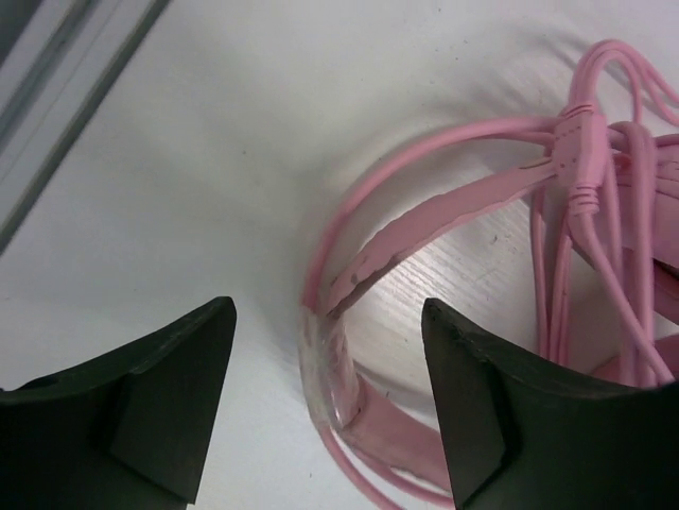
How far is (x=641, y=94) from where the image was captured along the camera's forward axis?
0.19 meters

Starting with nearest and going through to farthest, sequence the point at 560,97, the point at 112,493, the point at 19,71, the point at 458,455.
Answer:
the point at 112,493 < the point at 458,455 < the point at 19,71 < the point at 560,97

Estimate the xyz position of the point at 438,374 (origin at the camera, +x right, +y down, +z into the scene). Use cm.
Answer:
(2.9, 3.4, 12.3)

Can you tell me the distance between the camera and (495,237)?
0.20 m

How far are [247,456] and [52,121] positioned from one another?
172 mm

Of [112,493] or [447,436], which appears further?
[447,436]

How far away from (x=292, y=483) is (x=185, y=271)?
122 millimetres

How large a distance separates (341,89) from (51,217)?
132 millimetres

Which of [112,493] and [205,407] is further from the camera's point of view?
[205,407]

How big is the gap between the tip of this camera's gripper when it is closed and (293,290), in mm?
44

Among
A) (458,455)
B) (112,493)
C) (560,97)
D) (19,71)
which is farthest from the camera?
(560,97)

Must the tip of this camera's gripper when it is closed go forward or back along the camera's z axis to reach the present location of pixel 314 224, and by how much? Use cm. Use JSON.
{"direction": "forward", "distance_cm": 3.5}

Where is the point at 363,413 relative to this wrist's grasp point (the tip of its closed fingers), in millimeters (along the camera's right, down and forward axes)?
(15, 50, 29)

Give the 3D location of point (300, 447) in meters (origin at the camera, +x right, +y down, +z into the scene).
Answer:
(-0.021, 0.094, 0.208)

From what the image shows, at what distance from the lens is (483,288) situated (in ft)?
0.66

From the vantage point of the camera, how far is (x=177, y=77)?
16.6 cm

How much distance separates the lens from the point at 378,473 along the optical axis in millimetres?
202

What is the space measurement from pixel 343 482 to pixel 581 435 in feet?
0.62

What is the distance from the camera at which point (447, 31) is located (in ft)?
0.57

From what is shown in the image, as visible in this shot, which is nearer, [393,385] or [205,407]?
[205,407]

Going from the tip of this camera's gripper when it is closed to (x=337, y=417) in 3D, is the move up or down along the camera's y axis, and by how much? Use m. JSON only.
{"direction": "down", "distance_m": 0.050}

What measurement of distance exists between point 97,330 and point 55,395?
0.442 ft

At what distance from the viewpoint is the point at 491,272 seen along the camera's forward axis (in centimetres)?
20.0

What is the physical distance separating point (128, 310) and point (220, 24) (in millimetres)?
126

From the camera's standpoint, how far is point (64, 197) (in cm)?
17.0

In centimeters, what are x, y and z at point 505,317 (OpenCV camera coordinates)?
(8.1, 2.8, 20.6)

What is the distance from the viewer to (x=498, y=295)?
20.3 centimetres
